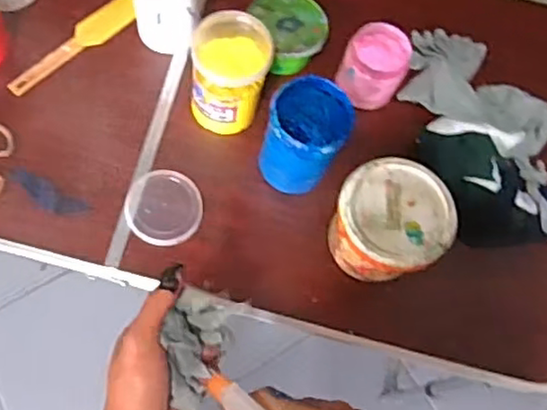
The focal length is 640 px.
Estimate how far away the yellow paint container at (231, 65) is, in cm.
85.0
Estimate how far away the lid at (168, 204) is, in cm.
84.2
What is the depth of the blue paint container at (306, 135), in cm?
81.5
